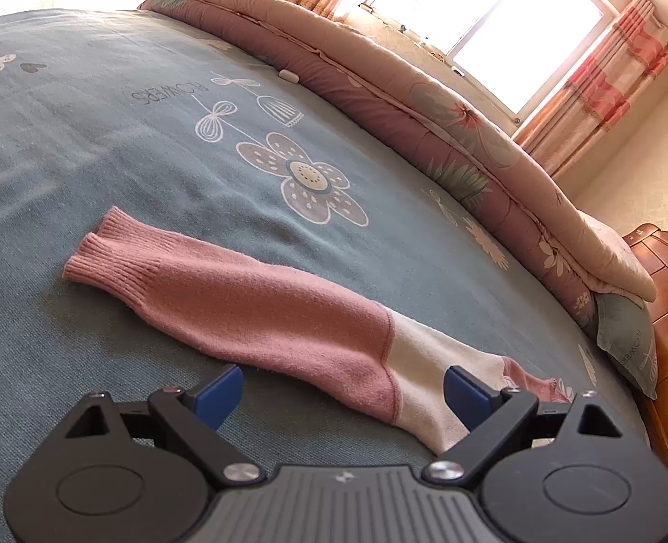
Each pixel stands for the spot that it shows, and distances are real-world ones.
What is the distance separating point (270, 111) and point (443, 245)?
0.33 m

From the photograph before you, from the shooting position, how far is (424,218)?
546 mm

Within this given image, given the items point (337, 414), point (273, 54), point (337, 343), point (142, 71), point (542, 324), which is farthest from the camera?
point (273, 54)

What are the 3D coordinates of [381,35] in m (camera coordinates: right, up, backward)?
(0.305, 1.583, -1.925)

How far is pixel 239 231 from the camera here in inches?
10.57

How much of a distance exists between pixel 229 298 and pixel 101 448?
0.14 metres

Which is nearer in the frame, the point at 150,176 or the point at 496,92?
the point at 150,176

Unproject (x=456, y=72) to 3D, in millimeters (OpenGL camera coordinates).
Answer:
(816, 1358, -1973)

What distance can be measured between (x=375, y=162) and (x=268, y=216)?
1.176ft

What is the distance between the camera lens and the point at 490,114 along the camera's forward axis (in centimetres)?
204.6

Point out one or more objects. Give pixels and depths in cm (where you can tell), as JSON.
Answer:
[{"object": "white band", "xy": [432, 374]}, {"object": "bright window", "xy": [488, 29]}, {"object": "ribbed pink cuff", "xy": [100, 258], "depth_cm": 16.4}, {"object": "blue bed sheet", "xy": [114, 127], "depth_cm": 25.5}, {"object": "rolled pink floral quilt", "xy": [394, 113], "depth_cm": 76.0}, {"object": "pillow", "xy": [628, 342], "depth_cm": 73.4}]

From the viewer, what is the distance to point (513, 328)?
18.83 inches

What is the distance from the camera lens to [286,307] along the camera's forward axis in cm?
21.7

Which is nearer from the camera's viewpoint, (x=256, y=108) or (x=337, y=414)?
(x=337, y=414)

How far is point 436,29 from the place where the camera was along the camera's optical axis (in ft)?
6.25

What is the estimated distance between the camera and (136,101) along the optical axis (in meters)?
0.30

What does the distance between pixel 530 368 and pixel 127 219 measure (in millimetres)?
503

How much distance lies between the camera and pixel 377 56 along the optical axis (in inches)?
28.54
